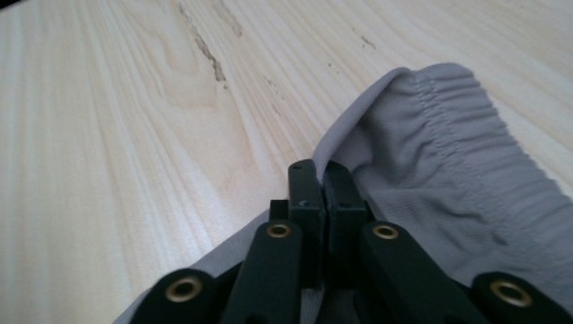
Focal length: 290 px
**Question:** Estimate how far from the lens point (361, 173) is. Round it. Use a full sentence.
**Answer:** Point (361, 173) lies at roughly 0.11 m from the camera.

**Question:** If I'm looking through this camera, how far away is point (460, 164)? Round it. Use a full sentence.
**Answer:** Along the camera's viewing axis, point (460, 164) is 0.10 m out.

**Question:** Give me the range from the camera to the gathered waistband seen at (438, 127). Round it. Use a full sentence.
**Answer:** Looking through the camera, the gathered waistband seen at (438, 127) is about 0.11 m away.

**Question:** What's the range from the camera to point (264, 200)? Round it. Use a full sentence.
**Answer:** Point (264, 200) has a depth from the camera of 0.13 m.

